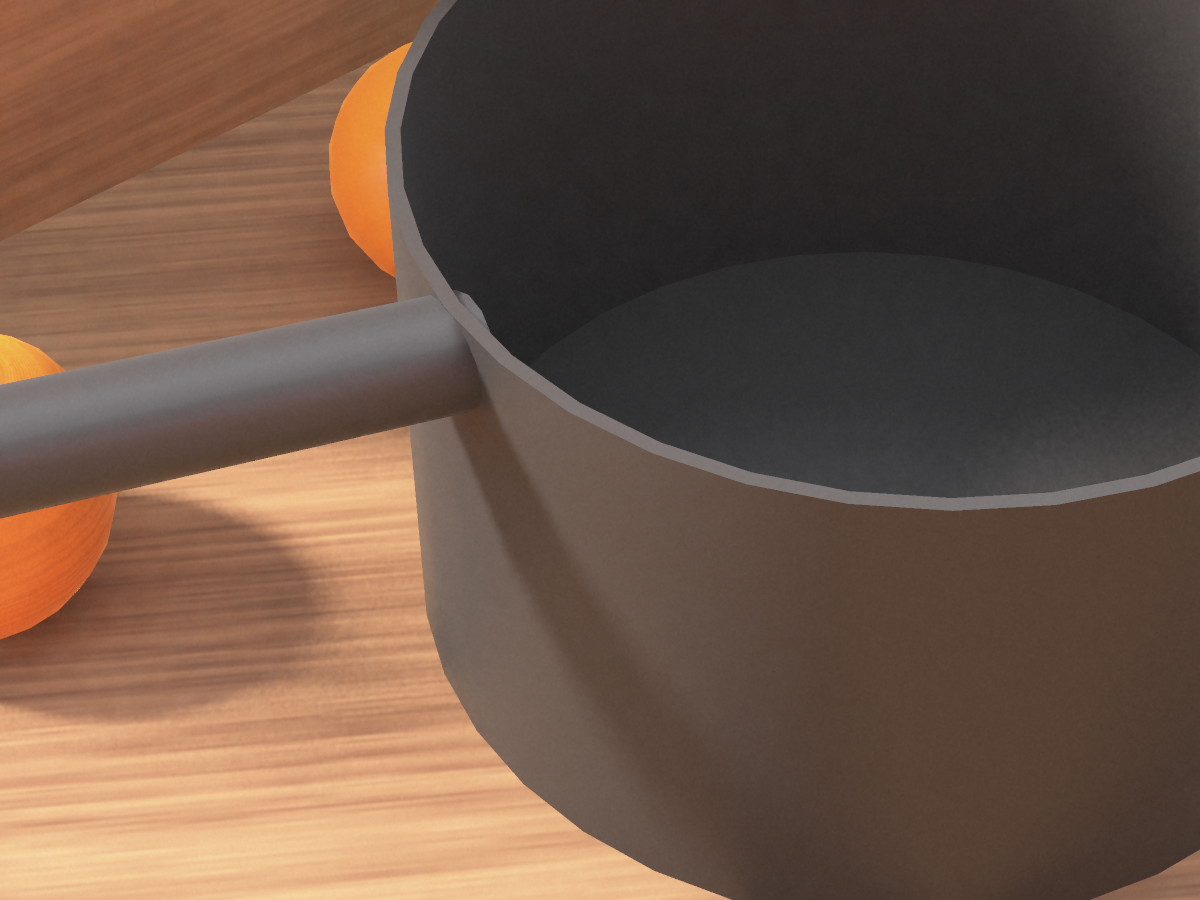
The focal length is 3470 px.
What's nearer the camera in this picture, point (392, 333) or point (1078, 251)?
Point (392, 333)
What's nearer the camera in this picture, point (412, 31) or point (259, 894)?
Point (259, 894)
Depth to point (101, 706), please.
699 millimeters
